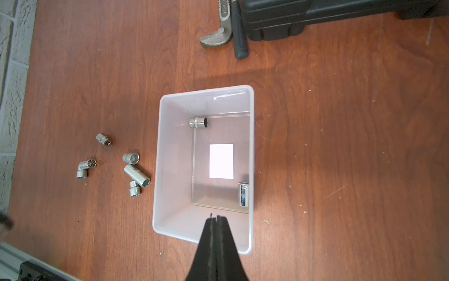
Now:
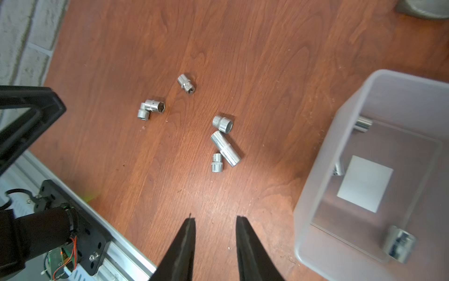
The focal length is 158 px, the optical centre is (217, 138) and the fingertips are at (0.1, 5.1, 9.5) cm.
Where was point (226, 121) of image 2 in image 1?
[129, 155]
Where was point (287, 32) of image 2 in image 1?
[154, 80]
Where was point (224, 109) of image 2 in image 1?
[132, 146]
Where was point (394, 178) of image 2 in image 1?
[235, 149]
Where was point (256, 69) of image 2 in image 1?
[144, 111]
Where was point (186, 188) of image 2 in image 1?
[123, 218]
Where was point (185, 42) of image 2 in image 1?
[99, 110]
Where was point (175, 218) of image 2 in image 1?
[121, 247]
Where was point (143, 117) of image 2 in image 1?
[82, 176]
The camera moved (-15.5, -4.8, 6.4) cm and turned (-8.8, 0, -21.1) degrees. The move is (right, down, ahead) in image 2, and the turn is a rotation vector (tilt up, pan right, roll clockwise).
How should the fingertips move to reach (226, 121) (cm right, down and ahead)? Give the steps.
In image 1: (129, 155)
Lens distortion: small
Corrected for the turn = (129, 155) rotated by (8.8, 0, 21.1) degrees = (132, 98)
Disparity in x = 132 - 226 = -94 px
Pixels from centre = 132 - 217 = -85 px
Depth = (focal length · move right - pixels from centre · move ahead) / disparity = (158 · (-15.5) - (-85) · 6.4) / (-94) = (-2449 - (-544)) / (-94) = -1905 / (-94) = 20.3 cm
Right of the camera ≈ 1.1 cm
Down from the camera ≈ -2.0 cm
From the fingertips = (right, down, depth) - fingertips = (1.1, -2.0, 20.3) - (0.1, 5.1, 9.5) = (1.0, -7.1, 10.8) cm
Between the fingers? no
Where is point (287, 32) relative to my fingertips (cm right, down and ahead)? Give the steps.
In image 1: (154, 80)
Lens distortion: small
Corrected for the turn = (154, 80) rotated by (8.8, 0, 21.1) degrees = (181, 30)
Disparity in x = 181 - 287 = -106 px
Pixels from centre = 181 - 217 = -36 px
Depth = (focal length · move right - pixels from centre · move ahead) / disparity = (158 · (-15.5) - (-36) · 6.4) / (-106) = (-2449 - (-230.4)) / (-106) = -2218.6 / (-106) = 20.9 cm
Right of the camera ≈ 9.4 cm
Down from the camera ≈ -13.0 cm
From the fingertips = (right, down, depth) - fingertips = (9.4, -13.0, 20.9) - (0.1, 5.1, 9.5) = (9.3, -18.1, 11.4) cm
Between the fingers? no
